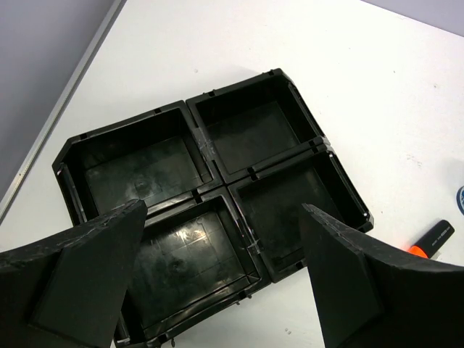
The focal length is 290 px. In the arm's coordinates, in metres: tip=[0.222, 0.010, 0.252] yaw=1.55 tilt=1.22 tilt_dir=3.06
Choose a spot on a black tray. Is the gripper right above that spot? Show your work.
Black tray: at (257, 119)
Going straight down, the gripper lands at: (199, 247)
Gap right in the picture ≈ 0.081 m
Gap up in the picture ≈ 0.195 m
Picture right, in the arm's axes = (cos(yaw), sin(yaw)) = (cos(1.55), sin(1.55)) = (0.021, 1.000)
Picture up, in the arm's axes = (-sin(yaw), cos(yaw)) = (-1.000, 0.021)
Move = gap right × picture right + gap up × picture up = 0.081 × (0.021, 1.000) + 0.195 × (-1.000, 0.021) = (-0.193, 0.085) m
Goal = tip + move = (0.222, 0.010) + (-0.193, 0.085) = (0.029, 0.095) m
Length of the move = √((-0.193)² + 0.085²) = 0.211 m
Lined up (within 0.02 m)? 0.211 ≥ 0.02, so no
